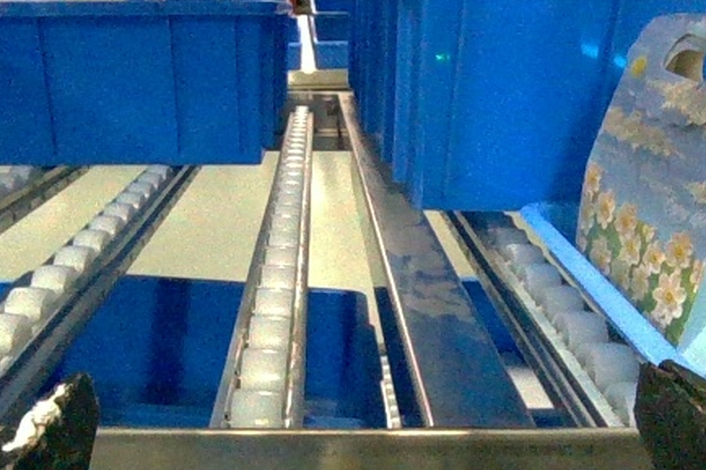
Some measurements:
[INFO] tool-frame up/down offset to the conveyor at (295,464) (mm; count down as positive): 116
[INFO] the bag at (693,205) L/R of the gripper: right
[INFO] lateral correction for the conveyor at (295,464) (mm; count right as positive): -16
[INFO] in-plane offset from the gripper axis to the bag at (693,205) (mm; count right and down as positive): (157, 62)
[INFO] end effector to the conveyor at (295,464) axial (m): 0.08
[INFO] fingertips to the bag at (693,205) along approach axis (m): 0.18
